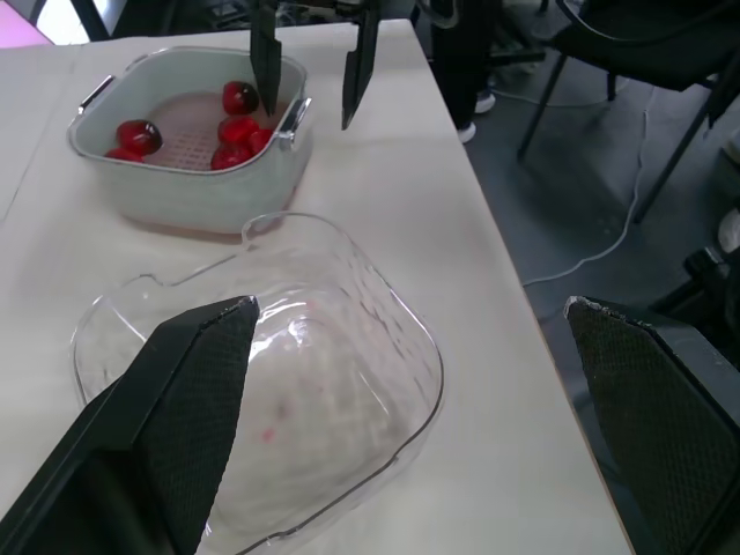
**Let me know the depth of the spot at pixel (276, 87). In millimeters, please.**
Approximately 343 mm.

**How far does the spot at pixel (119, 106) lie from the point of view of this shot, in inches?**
The depth is 13.9 in.

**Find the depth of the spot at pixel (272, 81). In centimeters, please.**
33.7 cm, roughly.

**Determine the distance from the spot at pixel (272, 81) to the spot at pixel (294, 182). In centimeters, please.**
Looks like 7.5 cm.

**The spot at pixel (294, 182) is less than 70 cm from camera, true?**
yes

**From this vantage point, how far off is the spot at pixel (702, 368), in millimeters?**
65 mm.

